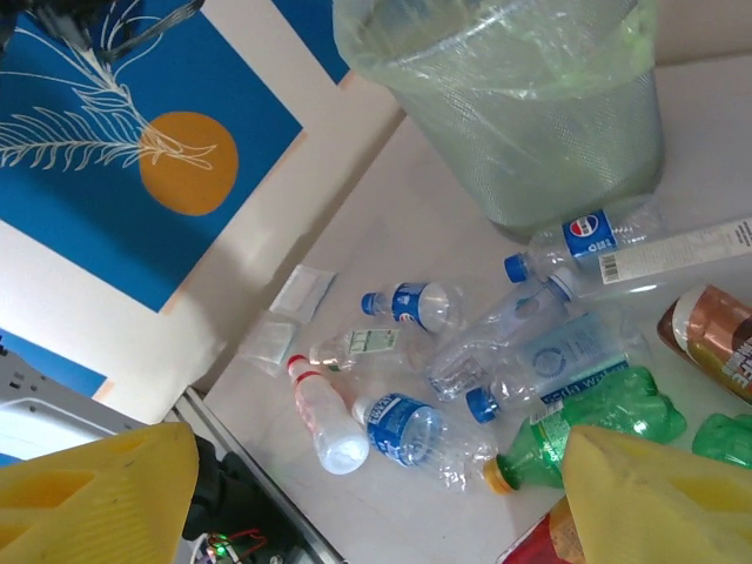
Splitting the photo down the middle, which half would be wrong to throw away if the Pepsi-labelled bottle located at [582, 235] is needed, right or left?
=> right
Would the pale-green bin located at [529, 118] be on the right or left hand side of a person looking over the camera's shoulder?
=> right
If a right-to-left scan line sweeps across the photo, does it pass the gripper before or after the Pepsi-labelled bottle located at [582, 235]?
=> after
